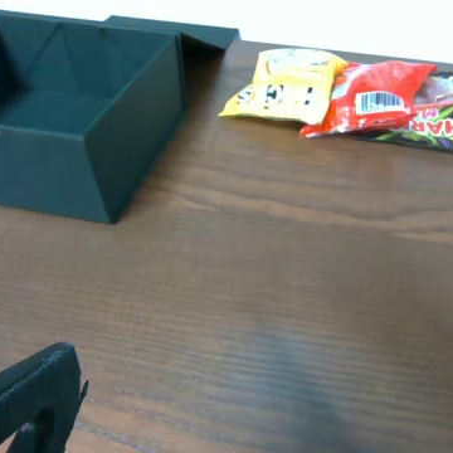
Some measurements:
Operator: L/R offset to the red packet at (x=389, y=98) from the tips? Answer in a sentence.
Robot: The lateral move that lines the hand up with the red packet at (x=389, y=98) is 10.7 centimetres right.
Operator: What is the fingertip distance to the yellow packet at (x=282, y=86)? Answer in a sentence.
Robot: The separation between the fingertips and the yellow packet at (x=282, y=86) measures 36.4 centimetres.
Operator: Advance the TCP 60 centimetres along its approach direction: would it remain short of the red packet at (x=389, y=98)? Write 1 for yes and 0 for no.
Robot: 0
